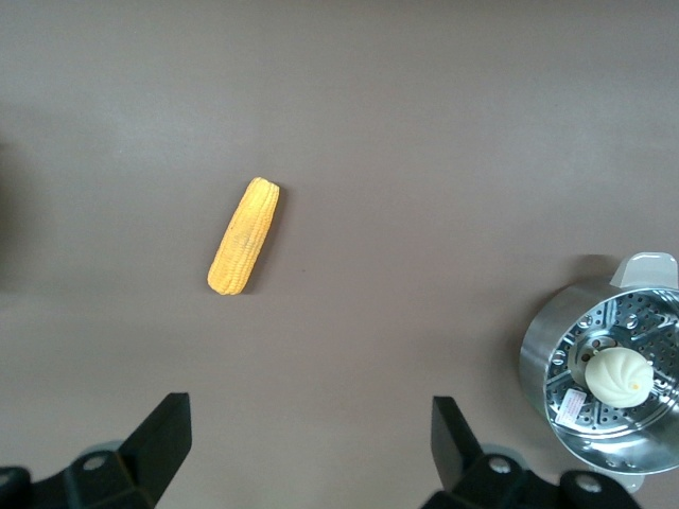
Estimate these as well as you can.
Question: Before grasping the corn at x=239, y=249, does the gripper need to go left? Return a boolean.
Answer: True

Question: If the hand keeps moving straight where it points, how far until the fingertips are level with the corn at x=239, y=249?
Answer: Around 35.0 cm

